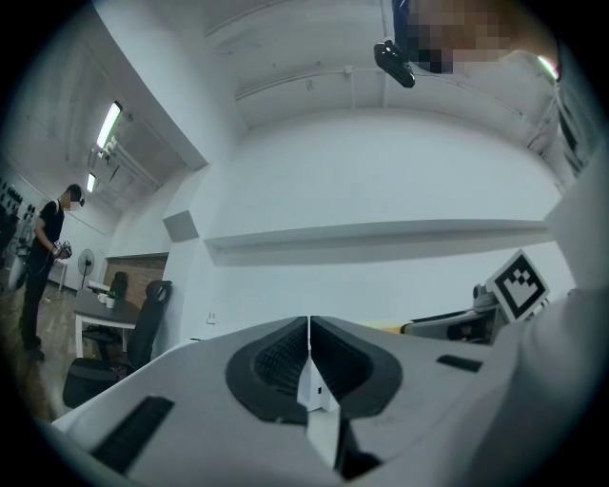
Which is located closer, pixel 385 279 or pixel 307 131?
pixel 385 279

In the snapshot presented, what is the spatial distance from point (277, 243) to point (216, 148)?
43.08 inches

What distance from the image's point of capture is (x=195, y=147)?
0.843 metres

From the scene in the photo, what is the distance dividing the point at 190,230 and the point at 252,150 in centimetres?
93.9

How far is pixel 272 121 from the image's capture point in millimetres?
1441

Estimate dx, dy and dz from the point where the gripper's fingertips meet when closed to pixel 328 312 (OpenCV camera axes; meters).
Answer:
(0.106, 0.291, 0.555)

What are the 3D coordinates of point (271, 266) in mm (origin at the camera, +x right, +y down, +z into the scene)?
(-204, 143, 838)

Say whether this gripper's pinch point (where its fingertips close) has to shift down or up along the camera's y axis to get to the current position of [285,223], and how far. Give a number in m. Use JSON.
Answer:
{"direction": "up", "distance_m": 0.159}

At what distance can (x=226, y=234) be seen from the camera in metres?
0.824

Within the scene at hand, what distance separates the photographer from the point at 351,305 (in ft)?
2.138

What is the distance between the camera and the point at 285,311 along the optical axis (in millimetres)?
714

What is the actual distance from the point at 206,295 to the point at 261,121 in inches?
78.04

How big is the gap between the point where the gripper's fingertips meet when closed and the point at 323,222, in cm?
61.3

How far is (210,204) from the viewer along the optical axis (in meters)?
0.930

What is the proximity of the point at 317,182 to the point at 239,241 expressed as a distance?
24.07 inches

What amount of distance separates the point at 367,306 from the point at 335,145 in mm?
1108

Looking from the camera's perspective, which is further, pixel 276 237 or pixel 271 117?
pixel 271 117

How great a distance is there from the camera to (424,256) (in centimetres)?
64.8

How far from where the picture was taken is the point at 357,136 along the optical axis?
3.137 feet

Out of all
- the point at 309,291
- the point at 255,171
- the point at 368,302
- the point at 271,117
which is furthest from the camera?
the point at 271,117

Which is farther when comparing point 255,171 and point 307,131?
point 307,131

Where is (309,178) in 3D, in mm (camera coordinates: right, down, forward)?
(25, -407, 854)

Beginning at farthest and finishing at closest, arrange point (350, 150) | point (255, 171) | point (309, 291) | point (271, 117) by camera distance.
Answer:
point (271, 117) > point (255, 171) > point (350, 150) > point (309, 291)

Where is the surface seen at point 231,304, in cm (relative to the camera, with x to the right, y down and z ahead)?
(-46.1, 38.6, 79.5)

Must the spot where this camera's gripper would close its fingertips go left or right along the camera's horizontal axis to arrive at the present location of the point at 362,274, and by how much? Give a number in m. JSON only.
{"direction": "right", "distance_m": 0.281}

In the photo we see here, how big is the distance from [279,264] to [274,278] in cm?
8.3

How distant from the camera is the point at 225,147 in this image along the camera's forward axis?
3.833 feet
